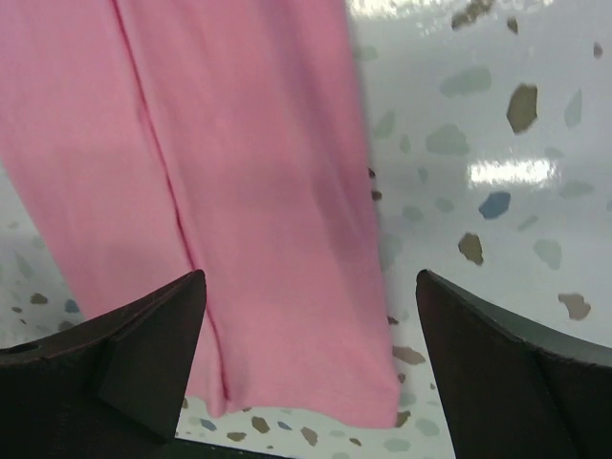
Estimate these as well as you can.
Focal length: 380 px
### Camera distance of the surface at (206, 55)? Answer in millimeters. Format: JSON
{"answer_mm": 185}

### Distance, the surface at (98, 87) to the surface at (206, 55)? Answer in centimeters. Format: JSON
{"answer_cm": 6.9}

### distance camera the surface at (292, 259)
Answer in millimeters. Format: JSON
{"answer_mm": 224}

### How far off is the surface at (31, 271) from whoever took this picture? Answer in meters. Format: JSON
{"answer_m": 0.284}

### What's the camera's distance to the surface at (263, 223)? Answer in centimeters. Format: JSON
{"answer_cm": 21.7}

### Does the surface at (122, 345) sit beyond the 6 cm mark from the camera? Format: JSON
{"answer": true}

